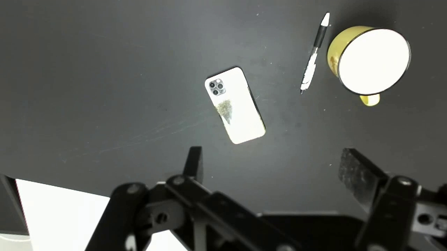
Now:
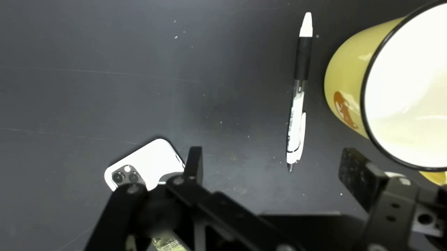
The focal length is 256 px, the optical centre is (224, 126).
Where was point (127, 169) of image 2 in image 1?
[218, 81]
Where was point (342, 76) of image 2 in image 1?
[336, 49]
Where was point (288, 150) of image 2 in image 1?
[302, 82]
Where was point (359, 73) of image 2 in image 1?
[341, 50]
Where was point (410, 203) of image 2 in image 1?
on the gripper
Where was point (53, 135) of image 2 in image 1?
[180, 58]
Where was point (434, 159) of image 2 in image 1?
[361, 89]
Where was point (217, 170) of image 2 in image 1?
[263, 88]
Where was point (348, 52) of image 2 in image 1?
[341, 37]
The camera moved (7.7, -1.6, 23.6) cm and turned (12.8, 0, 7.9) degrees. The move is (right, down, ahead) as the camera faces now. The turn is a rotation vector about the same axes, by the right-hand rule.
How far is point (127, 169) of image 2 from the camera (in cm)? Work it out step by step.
Match in image 1: (218, 81)
Lens distortion: small
With the camera's turn undone = (218, 81) rotated by (-12.8, 0, -7.9) degrees = (216, 140)
Parallax in x = 216 − 127 = 89 px
Pixels from centre = 216 − 224 = -8 px
Depth = (focal length × move right − pixels from centre × move ahead) ÷ parallax = (256 × 7.7 − (-8) × 23.6) ÷ 89 = (1971.2 − (-188.8)) ÷ 89 = 2160 ÷ 89 = 24.3 cm
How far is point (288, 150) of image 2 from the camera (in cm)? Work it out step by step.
Match in image 1: (302, 82)
Lens distortion: small
With the camera's turn undone = (302, 82) rotated by (-12.8, 0, -7.9) degrees = (298, 129)
Parallax in y = 129 − 150 = -21 px
Pixels from centre = 129 − 126 = 3 px
Depth = (focal length × move down − pixels from centre × move ahead) ÷ parallax = (256 × (-1.6) − 3 × 23.6) ÷ (-21) = (-409.6 − 70.8) ÷ (-21) = -480.4 ÷ (-21) = 22.9 cm
